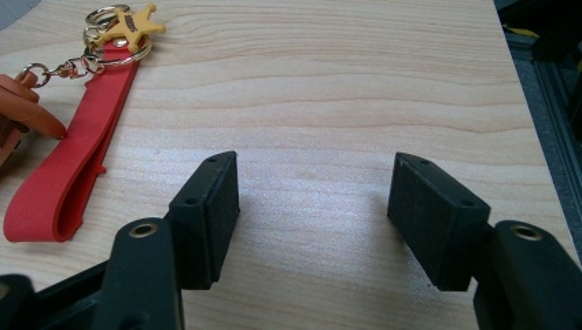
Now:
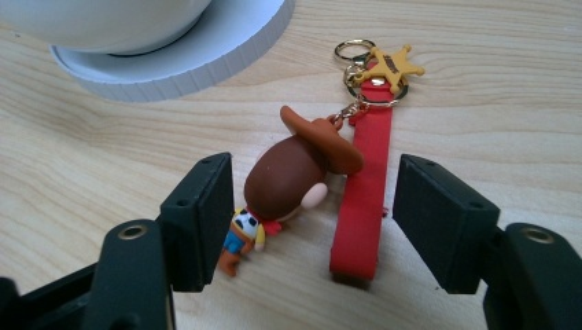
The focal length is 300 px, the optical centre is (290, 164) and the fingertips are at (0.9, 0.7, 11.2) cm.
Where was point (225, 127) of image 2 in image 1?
out of view
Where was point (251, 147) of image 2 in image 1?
out of view
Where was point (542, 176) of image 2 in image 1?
[265, 116]
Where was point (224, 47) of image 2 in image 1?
out of view
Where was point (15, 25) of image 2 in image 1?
out of view
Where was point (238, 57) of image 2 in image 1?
out of view
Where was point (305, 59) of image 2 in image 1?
[56, 28]
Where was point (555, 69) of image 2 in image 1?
[296, 22]
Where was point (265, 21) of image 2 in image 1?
out of view
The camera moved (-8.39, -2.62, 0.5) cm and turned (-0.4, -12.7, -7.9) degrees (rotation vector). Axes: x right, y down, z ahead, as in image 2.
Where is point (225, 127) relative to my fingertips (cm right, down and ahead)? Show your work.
Same point in image 1: out of view, so can't triangulate
Estimated depth ≈ 15.7 cm
Right of the camera = (x - centre x) · depth / focal length = (225 - 290) · 15.7 / 300 = -3.4 cm
Down from the camera = (y - centre y) · depth / focal length = (127 - 164) · 15.7 / 300 = -1.9 cm
From the fingertips = (right, down, depth) - fingertips = (-3.4, -1.9, 15.7) - (0.9, 0.7, 11.2) = (-4.3, -2.6, 4.5) cm
Between the fingers? no
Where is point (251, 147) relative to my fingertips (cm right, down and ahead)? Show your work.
Same point in image 1: out of view, so can't triangulate
Estimated depth ≈ 14.9 cm
Right of the camera = (x - centre x) · depth / focal length = (251 - 290) · 14.9 / 300 = -1.9 cm
Down from the camera = (y - centre y) · depth / focal length = (147 - 164) · 14.9 / 300 = -0.8 cm
From the fingertips = (right, down, depth) - fingertips = (-1.9, -0.8, 14.9) - (0.9, 0.7, 11.2) = (-2.8, -1.5, 3.7) cm
Between the fingers? no
